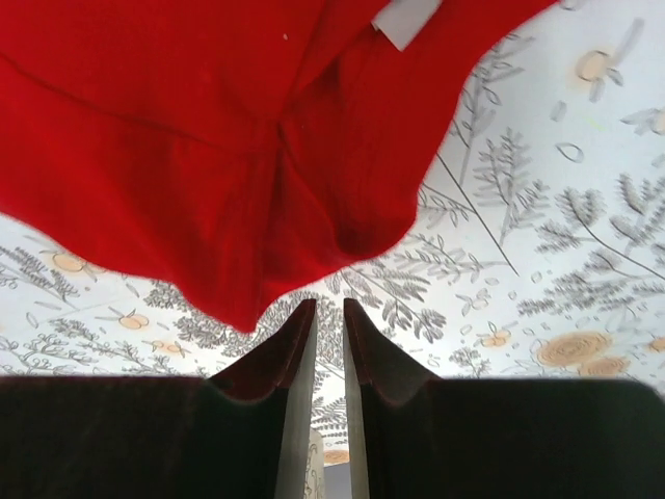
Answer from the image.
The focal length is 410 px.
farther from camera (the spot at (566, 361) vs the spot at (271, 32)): The spot at (566, 361)
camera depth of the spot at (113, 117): 109mm
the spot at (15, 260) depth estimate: 169mm
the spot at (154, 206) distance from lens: 121mm
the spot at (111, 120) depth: 109mm
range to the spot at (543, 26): 107mm
